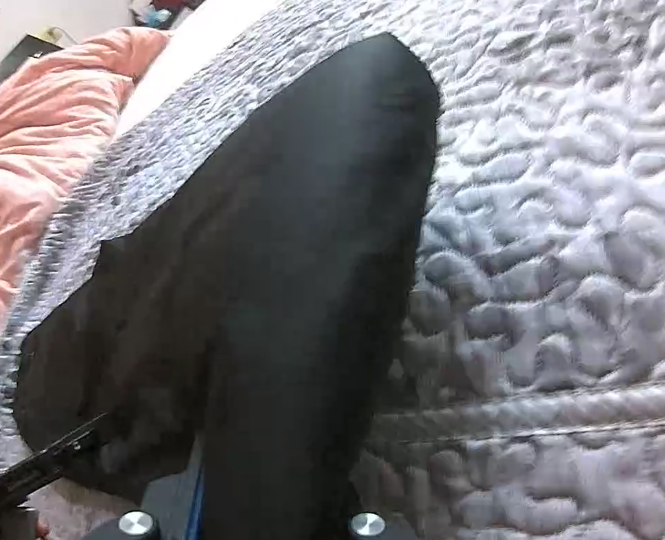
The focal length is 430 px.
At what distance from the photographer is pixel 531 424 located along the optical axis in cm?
14.9

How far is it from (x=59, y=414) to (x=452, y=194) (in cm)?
44.3

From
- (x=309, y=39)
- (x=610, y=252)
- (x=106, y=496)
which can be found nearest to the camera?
(x=610, y=252)

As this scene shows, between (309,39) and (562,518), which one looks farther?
(309,39)

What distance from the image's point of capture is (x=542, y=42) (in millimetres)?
224

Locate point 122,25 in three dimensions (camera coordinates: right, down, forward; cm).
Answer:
(-108.9, -146.8, 194.4)

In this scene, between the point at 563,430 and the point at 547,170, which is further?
the point at 547,170

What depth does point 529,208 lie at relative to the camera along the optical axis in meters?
0.19

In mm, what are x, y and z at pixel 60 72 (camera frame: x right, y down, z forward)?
(-799, -669, 1046)

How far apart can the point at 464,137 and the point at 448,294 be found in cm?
9.7

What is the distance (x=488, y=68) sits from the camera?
0.24 meters

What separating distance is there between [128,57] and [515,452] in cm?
147.8

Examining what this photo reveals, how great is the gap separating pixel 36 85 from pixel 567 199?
4.500 ft

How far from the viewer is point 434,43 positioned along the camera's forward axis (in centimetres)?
28.8

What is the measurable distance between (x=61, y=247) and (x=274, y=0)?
2.085ft

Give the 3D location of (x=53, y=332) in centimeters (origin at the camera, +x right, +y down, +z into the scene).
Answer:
(-33.4, 6.7, 43.3)

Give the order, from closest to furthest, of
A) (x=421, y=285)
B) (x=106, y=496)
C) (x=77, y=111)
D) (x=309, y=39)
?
(x=421, y=285)
(x=106, y=496)
(x=309, y=39)
(x=77, y=111)

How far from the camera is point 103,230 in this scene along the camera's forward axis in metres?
0.60

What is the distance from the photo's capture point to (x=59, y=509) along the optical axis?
351mm

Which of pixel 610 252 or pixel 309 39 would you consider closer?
pixel 610 252

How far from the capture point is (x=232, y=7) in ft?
2.84

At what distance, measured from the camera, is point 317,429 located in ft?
0.27

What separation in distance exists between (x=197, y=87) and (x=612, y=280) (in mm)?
667
